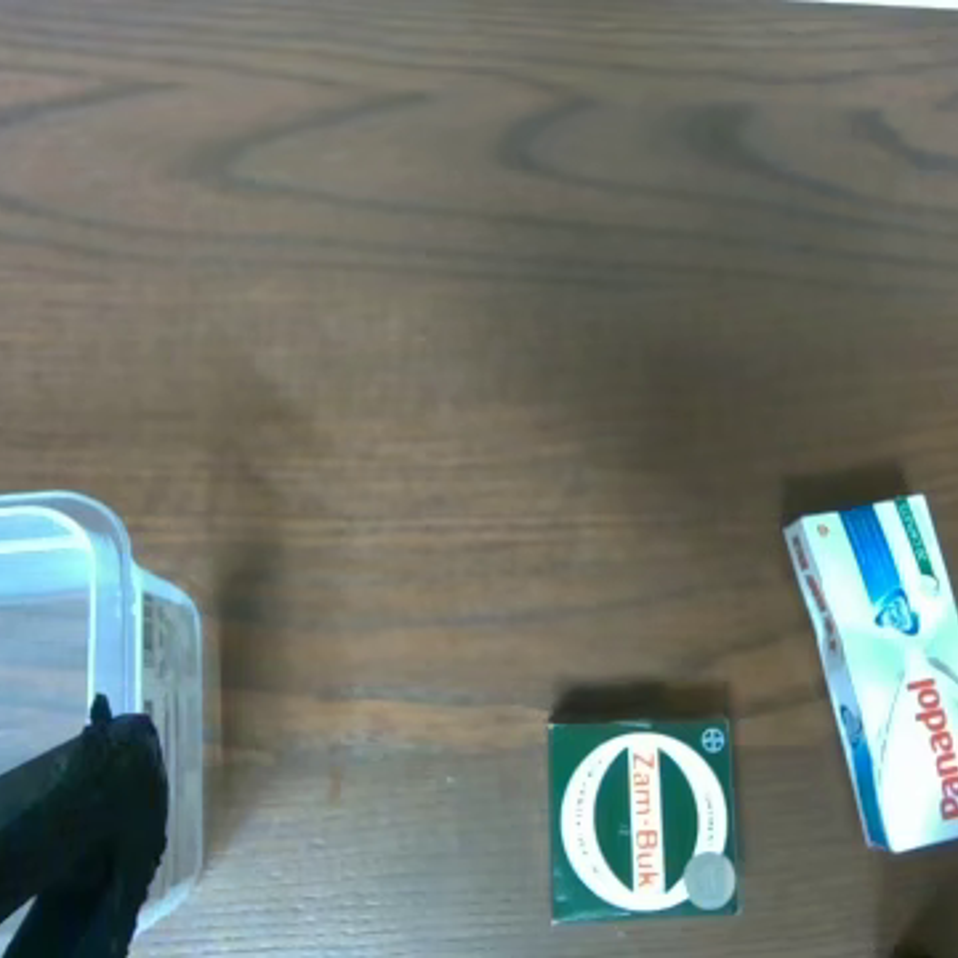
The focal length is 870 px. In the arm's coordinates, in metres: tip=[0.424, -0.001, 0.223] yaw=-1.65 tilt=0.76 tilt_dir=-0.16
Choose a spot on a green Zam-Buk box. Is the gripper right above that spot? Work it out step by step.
Green Zam-Buk box: pixel (639, 773)
Where the gripper would land: (542, 776)
Gap right in the image ≈ 0.032 m
Gap up in the image ≈ 0.002 m
Image right, in the arm's axes = (cos(yaw), sin(yaw)) = (cos(-1.65), sin(-1.65)) = (-0.079, -0.997)
Image up, in the arm's axes = (-sin(yaw), cos(yaw)) = (0.997, -0.079)
Move = gap right * image right + gap up * image up = 0.032 * (-0.079, -0.997) + 0.002 * (0.997, -0.079) = (-0.001, -0.032) m
New position = tip + move = (0.424, -0.001) + (-0.001, -0.032) = (0.423, -0.033) m
Length of the move = sqrt((-0.001)^2 + (-0.032)^2) = 0.032 m
Lined up (within 0.02 m)? 0.032 >= 0.02, so no
